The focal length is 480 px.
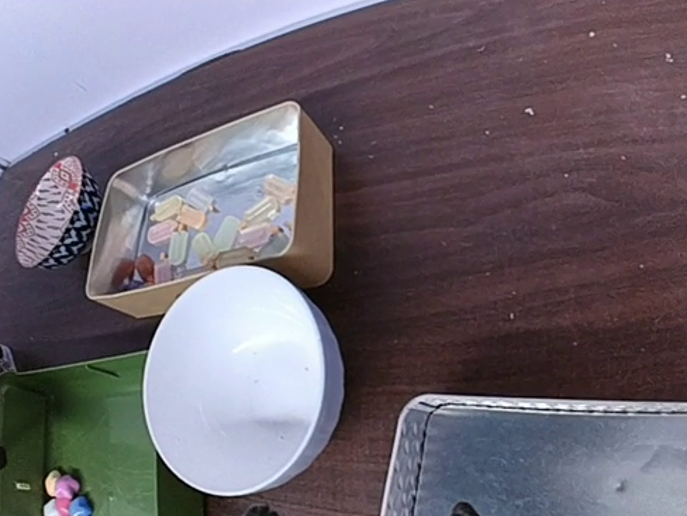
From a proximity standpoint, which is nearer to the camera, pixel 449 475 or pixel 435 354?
pixel 449 475

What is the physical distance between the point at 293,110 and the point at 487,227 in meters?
0.149

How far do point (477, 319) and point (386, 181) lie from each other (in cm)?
11.2

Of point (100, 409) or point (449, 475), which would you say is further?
point (100, 409)

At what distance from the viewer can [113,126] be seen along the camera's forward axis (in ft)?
1.670

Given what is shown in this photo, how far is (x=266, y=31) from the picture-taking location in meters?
0.454

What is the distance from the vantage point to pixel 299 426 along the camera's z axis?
0.839ft

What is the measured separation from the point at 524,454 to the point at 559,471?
20 mm

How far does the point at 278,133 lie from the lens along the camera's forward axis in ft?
1.099

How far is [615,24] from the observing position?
280 mm

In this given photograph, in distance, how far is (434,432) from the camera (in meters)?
0.234

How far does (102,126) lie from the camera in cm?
52.3

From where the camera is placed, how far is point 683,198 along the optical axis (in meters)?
0.222

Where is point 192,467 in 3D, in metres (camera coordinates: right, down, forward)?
(-0.080, 0.109, 0.225)

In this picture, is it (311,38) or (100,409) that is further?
(311,38)

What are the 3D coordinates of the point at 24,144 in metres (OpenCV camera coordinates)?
(-0.520, -0.187, 0.645)

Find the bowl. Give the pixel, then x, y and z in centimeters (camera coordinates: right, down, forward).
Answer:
(244, 379), at (-6.0, 7.4, 27.9)

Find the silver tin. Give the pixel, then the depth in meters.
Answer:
[570, 458], 0.201 meters

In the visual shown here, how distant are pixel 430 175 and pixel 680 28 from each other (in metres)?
0.222
